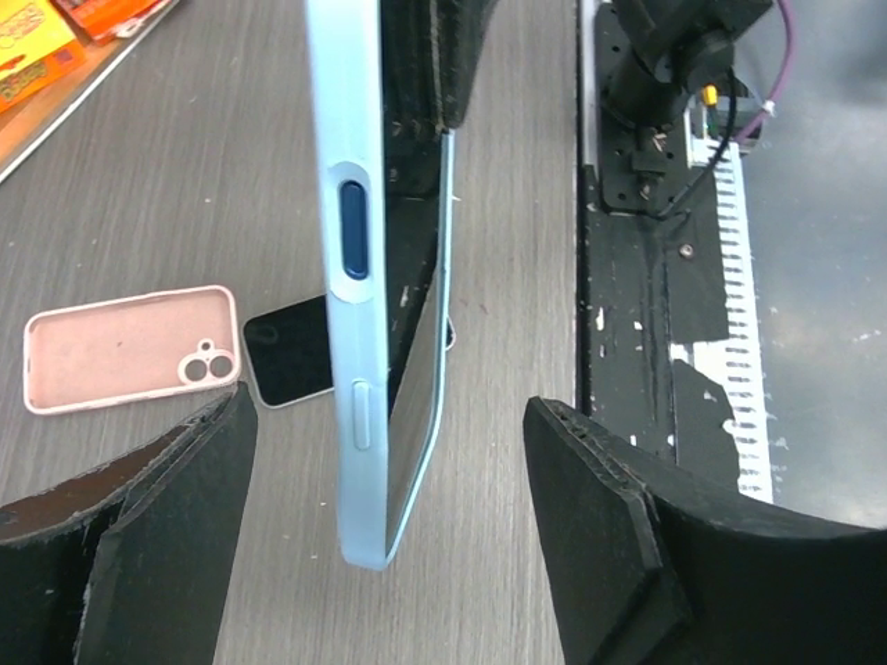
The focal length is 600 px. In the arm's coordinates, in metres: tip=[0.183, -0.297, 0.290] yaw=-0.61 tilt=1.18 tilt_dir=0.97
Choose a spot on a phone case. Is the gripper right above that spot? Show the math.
Phone case: pixel (351, 277)
Spot straight below the gripper: (391, 407)
Gap right in the image ≈ -0.007 m
Gap up in the image ≈ 0.017 m
Image right, in the arm's axes = (cos(yaw), sin(yaw)) = (cos(-0.61), sin(-0.61)) = (0.820, -0.573)
Image up, in the arm's axes = (-sin(yaw), cos(yaw)) = (0.573, 0.820)
Move = gap right × image right + gap up × image up = -0.007 × (0.820, -0.573) + 0.017 × (0.573, 0.820) = (0.004, 0.018) m
Target = tip + move = (0.183, -0.297) + (0.004, 0.018) = (0.187, -0.279) m
Length of the move = √(0.004² + 0.018²) = 0.018 m
Lined up (within 0.02 m)? 0.018 < 0.02, so yes
